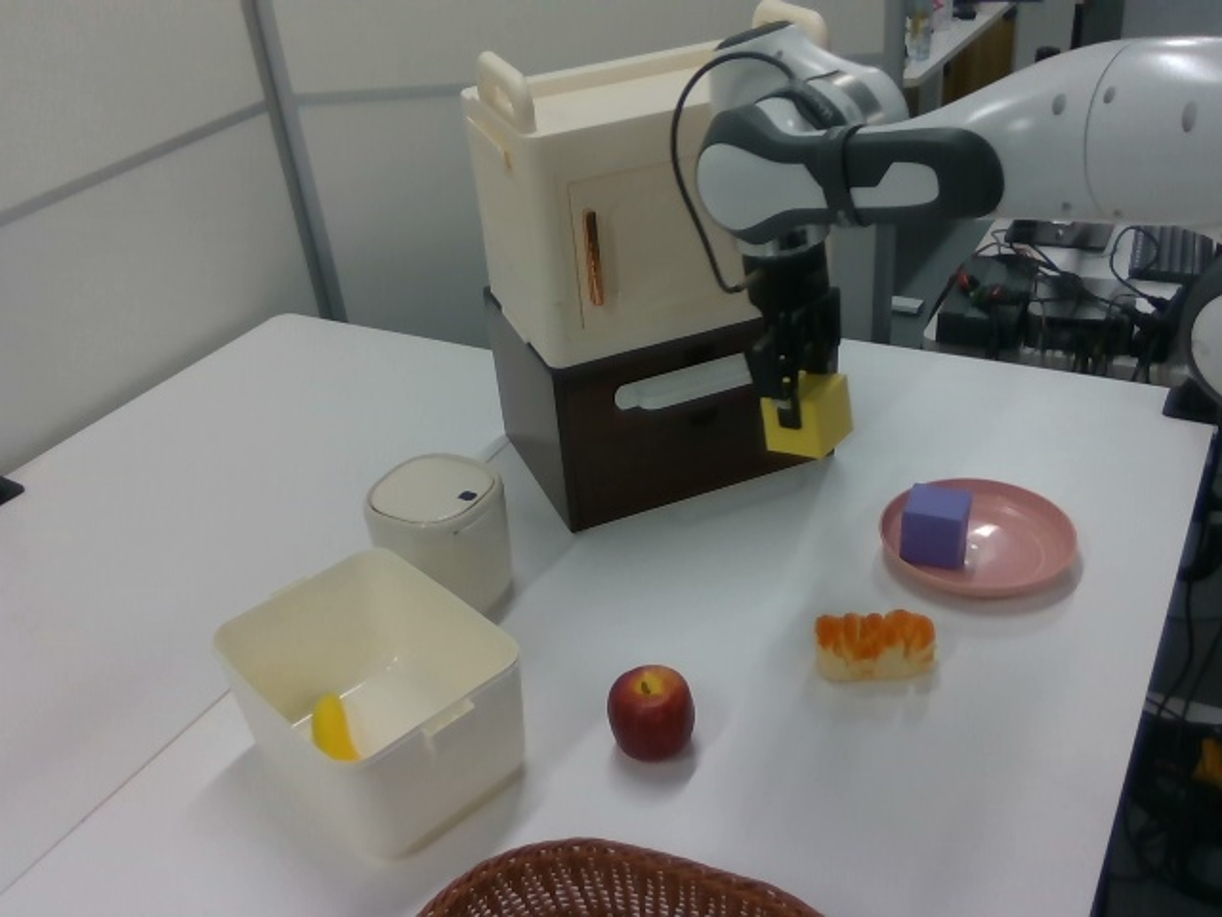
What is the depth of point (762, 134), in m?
0.832
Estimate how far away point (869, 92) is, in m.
0.881
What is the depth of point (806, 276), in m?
1.020
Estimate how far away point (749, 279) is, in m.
1.046
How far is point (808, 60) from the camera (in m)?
0.909
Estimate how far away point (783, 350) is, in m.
1.068
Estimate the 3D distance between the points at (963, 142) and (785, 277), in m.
0.308
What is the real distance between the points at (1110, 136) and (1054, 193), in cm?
5.3
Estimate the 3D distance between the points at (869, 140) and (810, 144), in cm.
4.9
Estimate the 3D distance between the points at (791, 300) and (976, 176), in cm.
31.7
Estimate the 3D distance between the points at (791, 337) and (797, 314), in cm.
2.2
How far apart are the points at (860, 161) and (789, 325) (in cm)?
29.0
